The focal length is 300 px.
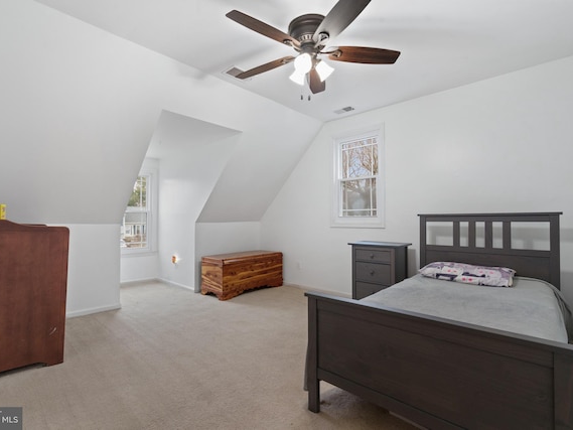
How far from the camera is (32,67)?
88.2 inches

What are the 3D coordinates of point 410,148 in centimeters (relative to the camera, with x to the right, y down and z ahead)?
(157, -85, 386)

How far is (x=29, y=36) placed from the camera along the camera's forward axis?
6.90 feet

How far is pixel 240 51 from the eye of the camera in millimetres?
2622

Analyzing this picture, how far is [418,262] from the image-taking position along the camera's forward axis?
3.75 meters

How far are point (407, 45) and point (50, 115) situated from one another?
10.4 feet

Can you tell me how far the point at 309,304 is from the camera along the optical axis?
188 cm

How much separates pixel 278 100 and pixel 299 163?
140 cm

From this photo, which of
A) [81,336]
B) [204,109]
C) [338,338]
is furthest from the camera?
[204,109]

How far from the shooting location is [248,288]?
452 centimetres

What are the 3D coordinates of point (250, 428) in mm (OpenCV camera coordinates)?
(-203, 1179, 1638)

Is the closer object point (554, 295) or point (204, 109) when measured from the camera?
point (554, 295)

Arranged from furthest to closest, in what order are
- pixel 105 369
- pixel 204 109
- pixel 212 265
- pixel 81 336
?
pixel 212 265
pixel 204 109
pixel 81 336
pixel 105 369

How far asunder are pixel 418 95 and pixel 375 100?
50 centimetres

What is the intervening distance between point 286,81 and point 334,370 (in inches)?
110

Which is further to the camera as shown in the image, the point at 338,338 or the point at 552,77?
the point at 552,77

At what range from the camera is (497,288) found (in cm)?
242

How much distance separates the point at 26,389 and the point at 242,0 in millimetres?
3033

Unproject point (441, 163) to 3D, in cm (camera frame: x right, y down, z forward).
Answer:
(184, -61, 362)

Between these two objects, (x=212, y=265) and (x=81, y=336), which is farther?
(x=212, y=265)

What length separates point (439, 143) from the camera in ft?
11.9

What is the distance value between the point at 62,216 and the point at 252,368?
280 cm

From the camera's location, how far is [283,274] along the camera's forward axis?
520 cm
